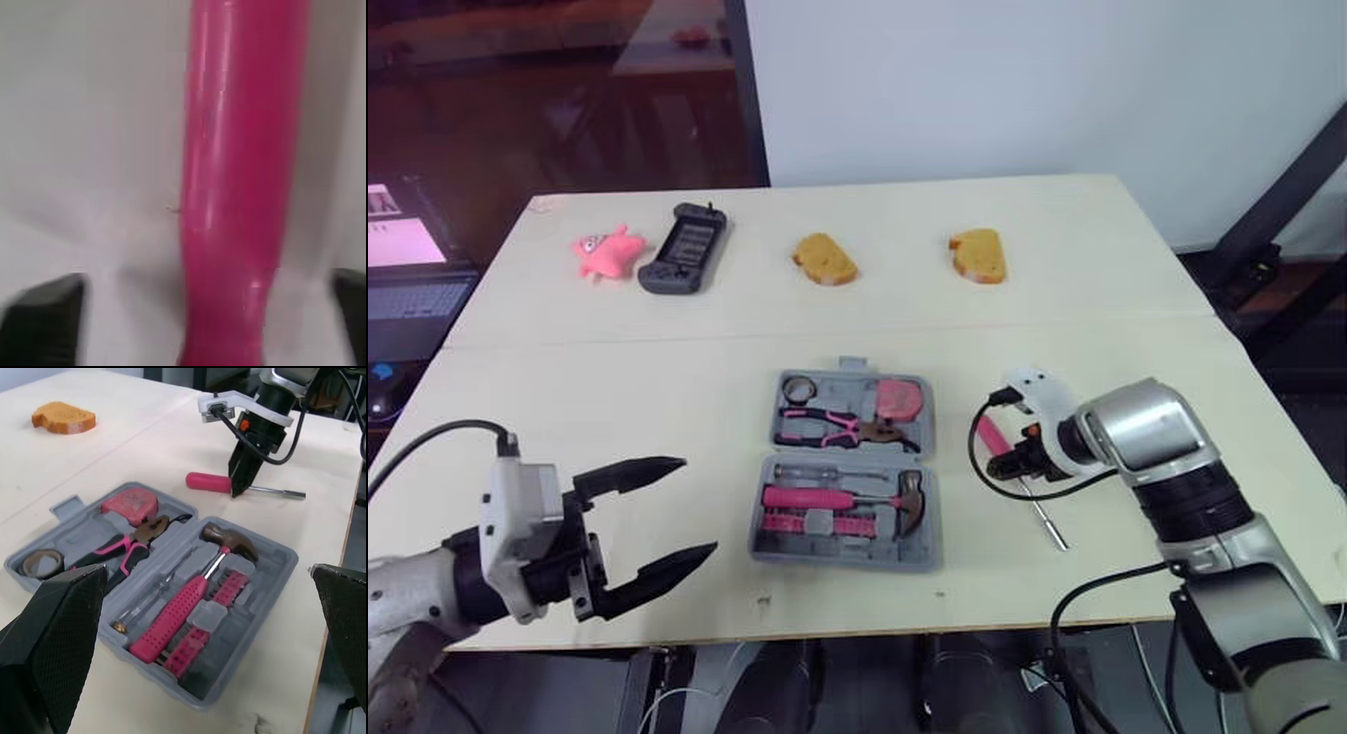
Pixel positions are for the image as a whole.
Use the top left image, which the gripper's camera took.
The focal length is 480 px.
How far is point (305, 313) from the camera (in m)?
0.096
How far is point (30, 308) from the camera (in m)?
0.083
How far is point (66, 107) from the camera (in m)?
0.099
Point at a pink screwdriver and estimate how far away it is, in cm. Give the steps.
Pixel: (246, 138)
Endpoints: (181, 243), (280, 249)
Size in pixels = sqrt((280 - 181)^2 + (249 - 243)^2) = 99 px
True size ≈ 2.0 cm
Depth = focal length * true size / size in pixels = 480 * 2.0 / 99 = 9.7 cm
